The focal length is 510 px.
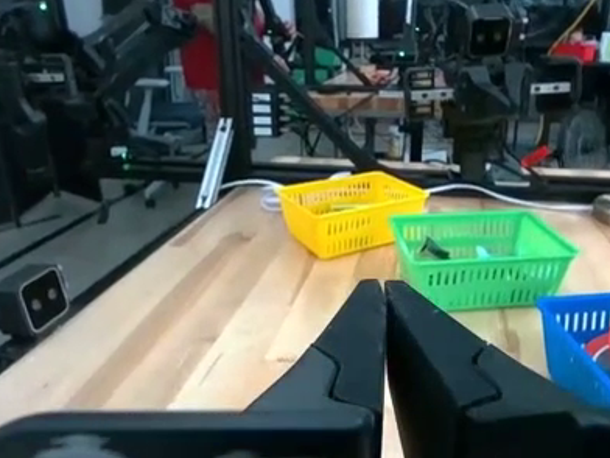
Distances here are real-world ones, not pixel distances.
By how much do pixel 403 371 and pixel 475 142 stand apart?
68.8 centimetres

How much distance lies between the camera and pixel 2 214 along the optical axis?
123.70 inches

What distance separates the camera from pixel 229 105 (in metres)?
0.782

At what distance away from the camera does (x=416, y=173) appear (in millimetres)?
806

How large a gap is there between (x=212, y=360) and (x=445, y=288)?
20.2 cm

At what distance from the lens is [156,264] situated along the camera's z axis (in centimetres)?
56.7

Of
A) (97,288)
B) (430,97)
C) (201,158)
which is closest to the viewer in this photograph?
(97,288)

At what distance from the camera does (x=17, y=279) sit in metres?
0.425

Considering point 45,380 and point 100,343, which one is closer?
point 45,380

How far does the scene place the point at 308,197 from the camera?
68.6 cm

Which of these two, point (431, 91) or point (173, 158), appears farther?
point (173, 158)

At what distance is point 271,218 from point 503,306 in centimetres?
33.3

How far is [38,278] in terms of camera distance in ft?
1.420

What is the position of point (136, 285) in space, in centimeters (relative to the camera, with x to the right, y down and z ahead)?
(-16.7, 5.7, 52.2)

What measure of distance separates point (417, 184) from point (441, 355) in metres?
0.707

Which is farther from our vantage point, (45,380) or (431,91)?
(431,91)

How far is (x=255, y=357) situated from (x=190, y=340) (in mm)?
63

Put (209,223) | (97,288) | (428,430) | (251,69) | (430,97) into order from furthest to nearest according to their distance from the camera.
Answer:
(251,69)
(209,223)
(430,97)
(97,288)
(428,430)

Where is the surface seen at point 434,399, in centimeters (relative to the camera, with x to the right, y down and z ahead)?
(1.8, 2.4, 7.1)

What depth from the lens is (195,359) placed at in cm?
40.4

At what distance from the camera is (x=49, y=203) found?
3.594m

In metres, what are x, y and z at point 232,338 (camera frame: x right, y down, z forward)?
(-0.059, 0.091, 0.429)

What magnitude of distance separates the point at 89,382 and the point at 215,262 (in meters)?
0.204
